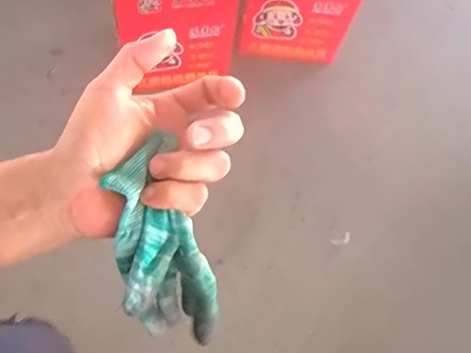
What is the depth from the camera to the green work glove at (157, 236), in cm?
32.5
